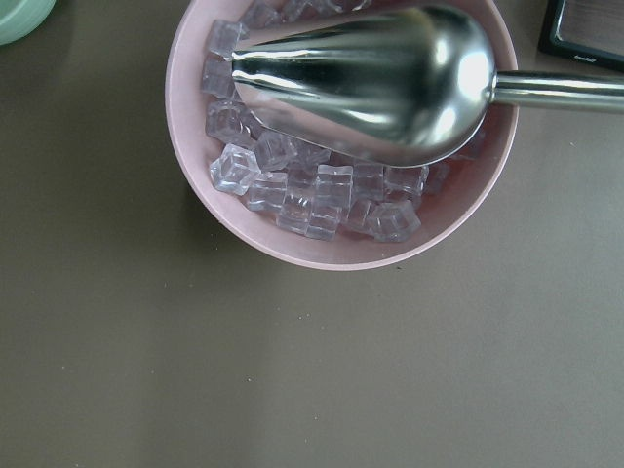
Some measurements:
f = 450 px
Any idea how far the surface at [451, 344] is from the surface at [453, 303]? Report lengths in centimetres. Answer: 3.2
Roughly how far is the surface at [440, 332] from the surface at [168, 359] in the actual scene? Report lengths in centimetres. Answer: 21.3
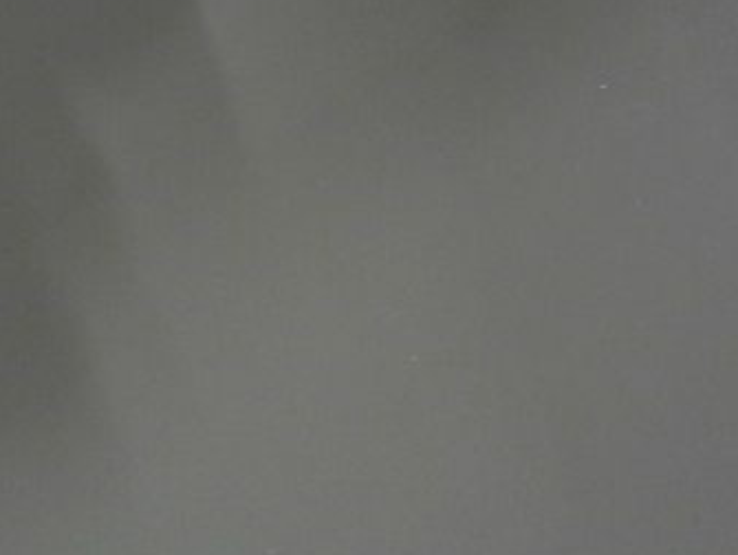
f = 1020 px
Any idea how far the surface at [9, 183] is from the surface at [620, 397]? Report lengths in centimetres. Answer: 23.9
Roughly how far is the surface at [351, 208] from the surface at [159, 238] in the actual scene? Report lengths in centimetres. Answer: 7.3
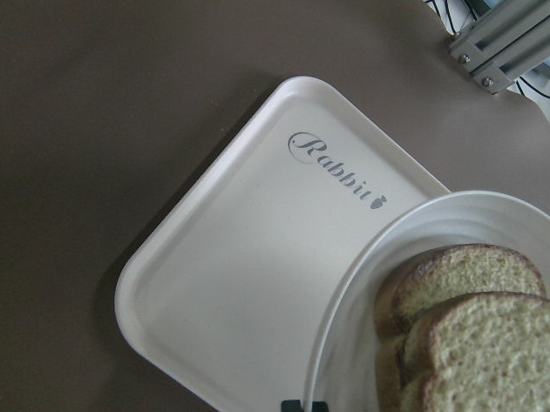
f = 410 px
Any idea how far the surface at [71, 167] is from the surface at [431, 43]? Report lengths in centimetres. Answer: 32.2
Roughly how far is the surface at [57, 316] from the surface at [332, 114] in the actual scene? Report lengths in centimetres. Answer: 20.9
